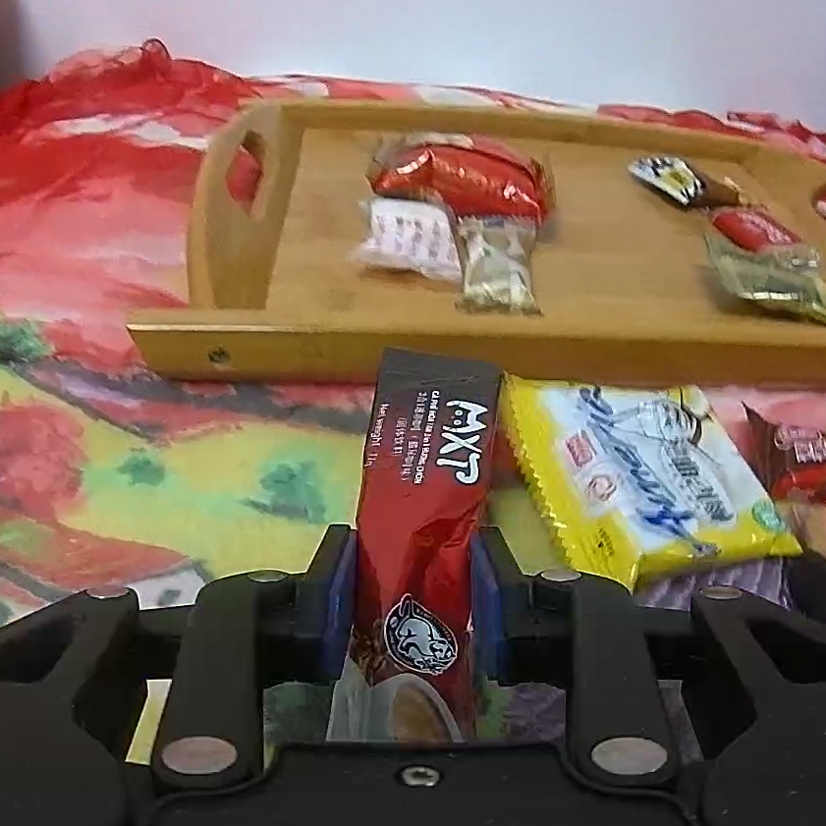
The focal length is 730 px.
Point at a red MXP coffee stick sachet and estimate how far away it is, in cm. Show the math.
Position in the image: (431, 422)
Edge pixels: (410, 674), (435, 356)
Size in pixels = √((435 − 410)² + (674 − 356)²) = 319 px
Real size ≈ 6.1 cm
Distance from the camera = focal length × real size / size in pixels = 730 × 6.1 / 319 = 14.0 cm
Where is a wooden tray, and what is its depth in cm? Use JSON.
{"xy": [622, 232], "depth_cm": 35.4}
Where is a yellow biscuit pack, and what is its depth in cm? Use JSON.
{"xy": [644, 489], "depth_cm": 20.7}
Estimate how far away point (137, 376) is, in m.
0.255
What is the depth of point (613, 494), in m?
0.203
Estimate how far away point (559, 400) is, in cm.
23.0
